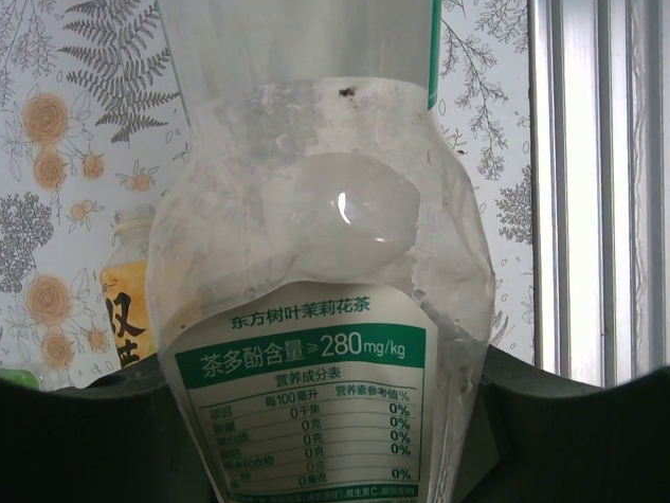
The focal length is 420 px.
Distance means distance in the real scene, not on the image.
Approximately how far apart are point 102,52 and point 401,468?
369mm

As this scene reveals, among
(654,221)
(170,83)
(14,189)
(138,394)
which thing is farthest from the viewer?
(14,189)

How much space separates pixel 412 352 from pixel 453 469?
32mm

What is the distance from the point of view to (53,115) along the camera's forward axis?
0.329 m

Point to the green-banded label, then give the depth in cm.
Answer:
[315, 357], 7.3 cm

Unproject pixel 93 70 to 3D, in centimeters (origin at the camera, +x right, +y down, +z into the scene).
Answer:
(-19.1, -14.3, 32.3)

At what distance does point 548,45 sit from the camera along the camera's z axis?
282mm

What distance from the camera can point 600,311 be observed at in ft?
0.935

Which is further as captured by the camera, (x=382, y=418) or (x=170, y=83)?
(x=170, y=83)

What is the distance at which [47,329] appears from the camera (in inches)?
13.28

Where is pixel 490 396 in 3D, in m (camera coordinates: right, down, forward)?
(0.027, 0.025, 0.072)

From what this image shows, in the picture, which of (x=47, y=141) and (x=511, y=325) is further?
(x=47, y=141)

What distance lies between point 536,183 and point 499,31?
10.8 centimetres

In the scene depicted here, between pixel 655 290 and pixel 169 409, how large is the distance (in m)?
0.323

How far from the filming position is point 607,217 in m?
0.282

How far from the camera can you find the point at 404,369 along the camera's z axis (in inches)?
2.98

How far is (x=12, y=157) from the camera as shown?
0.335 metres

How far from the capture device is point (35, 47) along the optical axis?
12.94 inches
